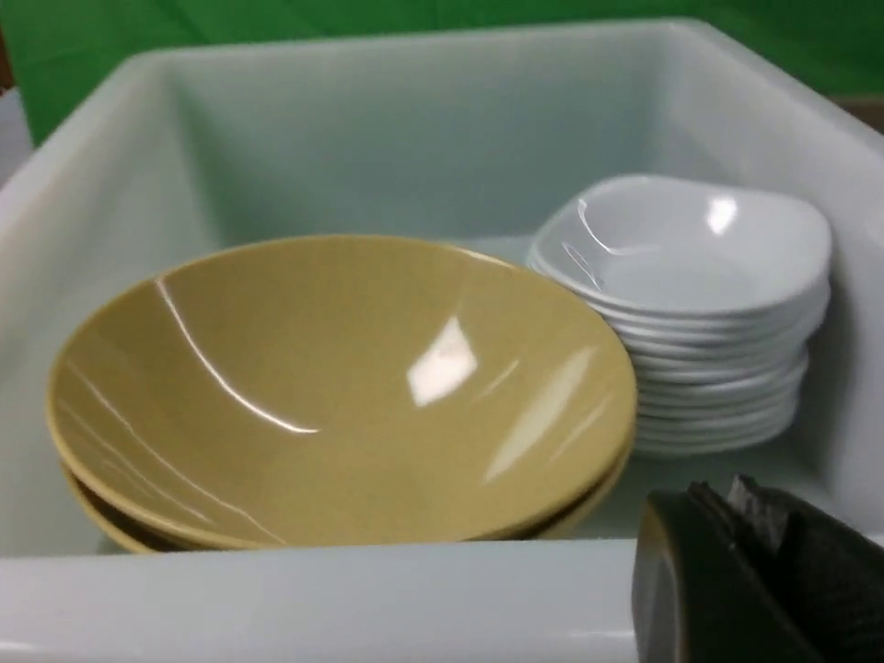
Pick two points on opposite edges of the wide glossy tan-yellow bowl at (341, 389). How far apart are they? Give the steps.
True size ≈ 21.3 cm
Opposite edges: (47, 400), (634, 380)
Size in the image = sqrt((634 - 47)^2 + (400 - 380)^2) = 587 px
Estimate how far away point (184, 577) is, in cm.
17.0
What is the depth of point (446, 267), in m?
0.404
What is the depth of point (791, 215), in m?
0.400
